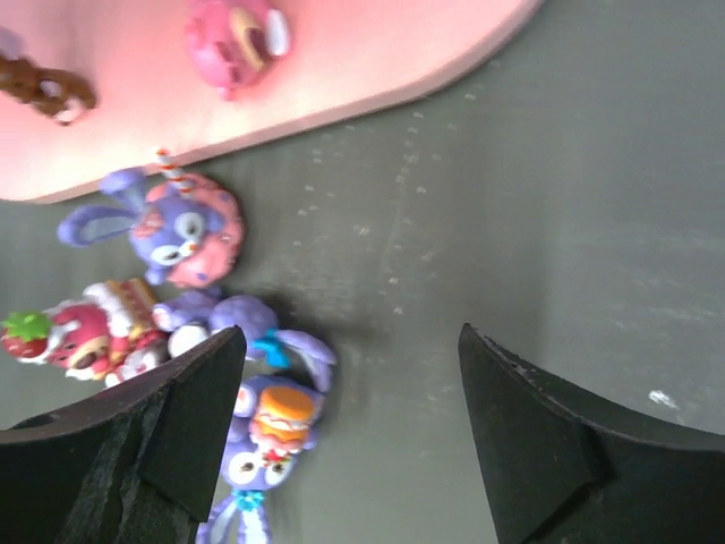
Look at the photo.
Does the burger at (x=266, y=436) lie on the left-hand or right-hand side of the gripper?
[A] left [B] right
[A]
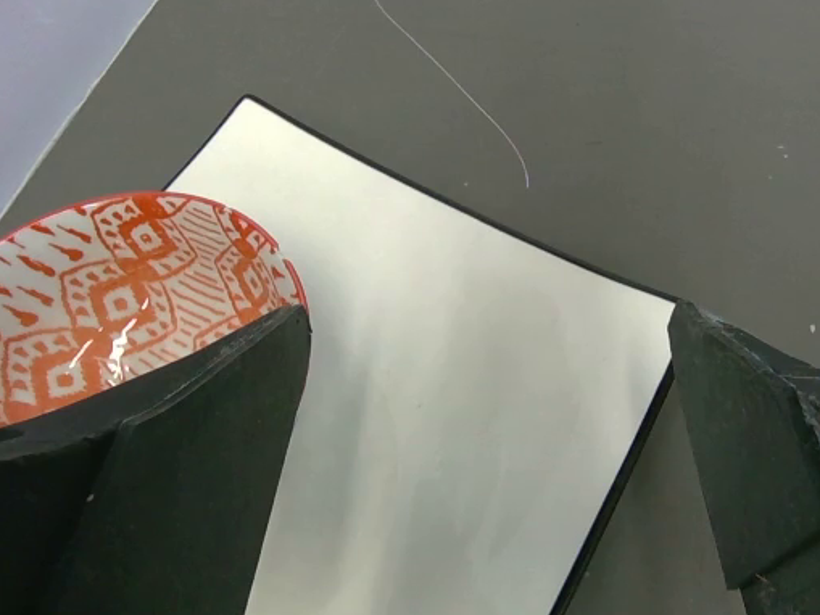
Does the orange-patterned bowl at (x=103, y=287) lie on the left-hand or right-hand side of the gripper?
[A] right [B] left
[B]
